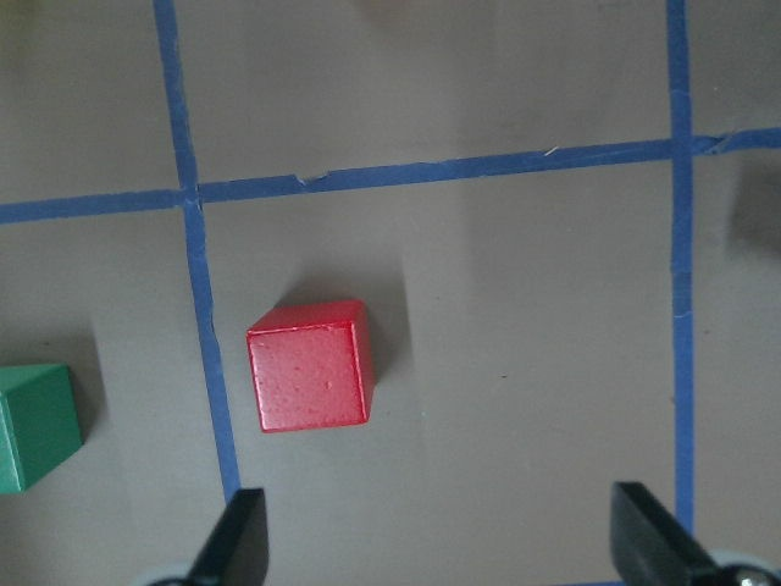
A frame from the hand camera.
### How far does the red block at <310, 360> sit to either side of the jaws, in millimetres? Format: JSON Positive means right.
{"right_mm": -48}

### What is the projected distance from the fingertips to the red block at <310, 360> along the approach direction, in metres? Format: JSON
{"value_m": 0.091}

